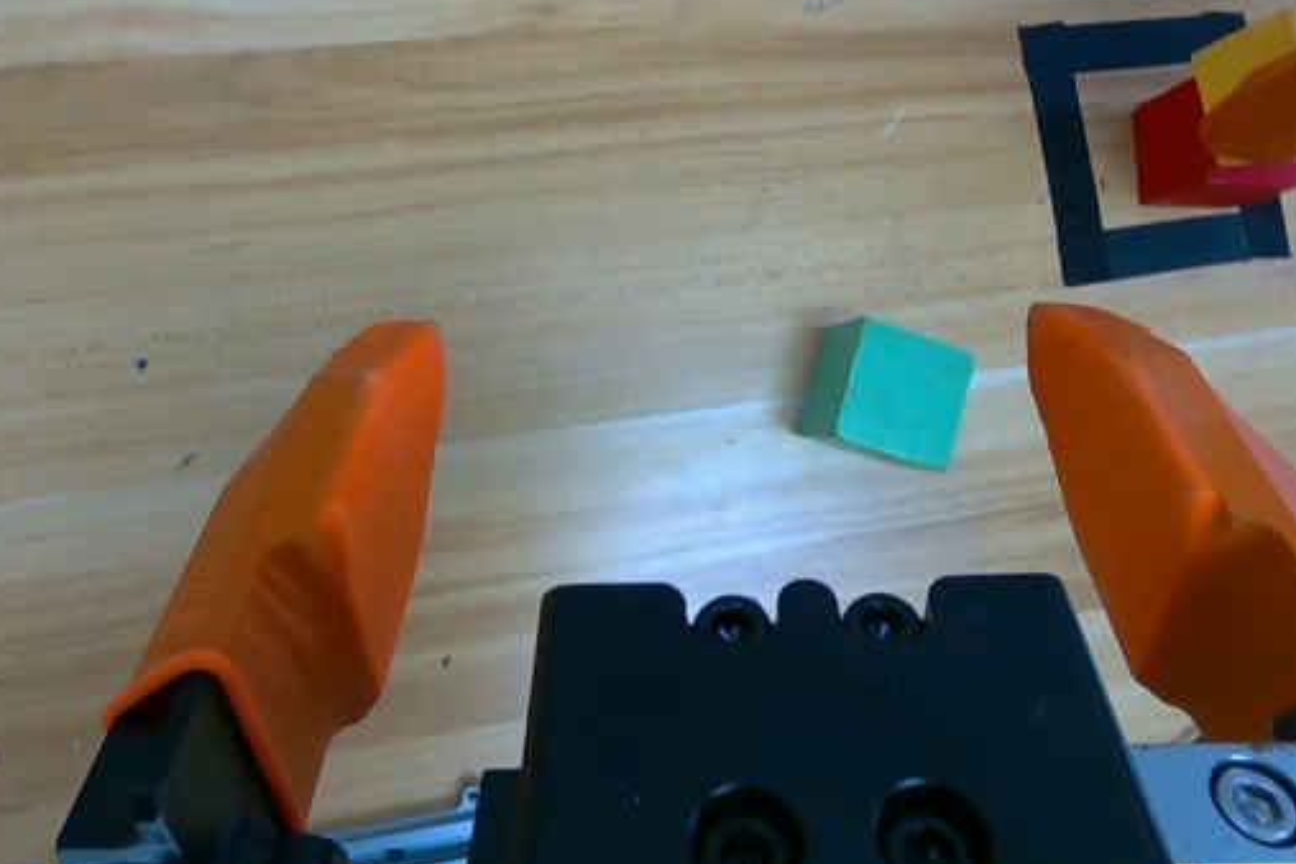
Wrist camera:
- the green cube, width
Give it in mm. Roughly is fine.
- 42 mm
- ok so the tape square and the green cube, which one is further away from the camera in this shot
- the tape square
